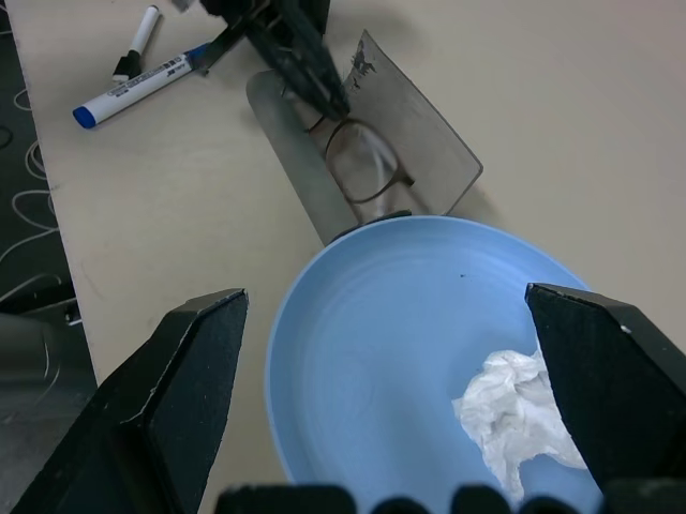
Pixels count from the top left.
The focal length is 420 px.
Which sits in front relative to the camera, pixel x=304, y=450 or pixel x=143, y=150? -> pixel x=304, y=450
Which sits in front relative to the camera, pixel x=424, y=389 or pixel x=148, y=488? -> pixel x=148, y=488
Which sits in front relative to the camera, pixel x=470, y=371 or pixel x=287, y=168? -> pixel x=470, y=371
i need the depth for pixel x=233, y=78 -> 324 mm
